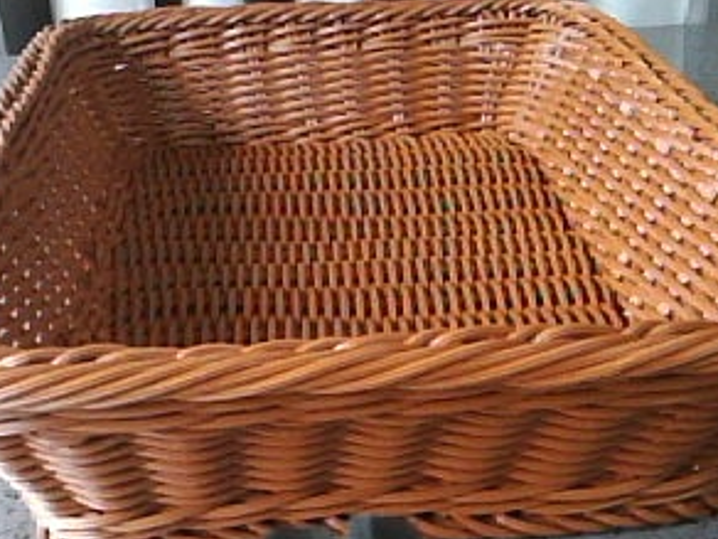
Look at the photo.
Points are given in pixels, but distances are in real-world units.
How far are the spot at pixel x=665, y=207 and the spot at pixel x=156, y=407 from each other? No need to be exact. Roughly 203 millimetres
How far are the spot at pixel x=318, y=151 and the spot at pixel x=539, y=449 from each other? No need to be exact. Roughly 276 millimetres
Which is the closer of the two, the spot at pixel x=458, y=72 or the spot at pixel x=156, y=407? The spot at pixel x=156, y=407
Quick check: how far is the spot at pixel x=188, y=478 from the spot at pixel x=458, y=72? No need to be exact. Roughly 313 millimetres
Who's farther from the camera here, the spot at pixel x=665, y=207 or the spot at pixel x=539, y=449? The spot at pixel x=665, y=207
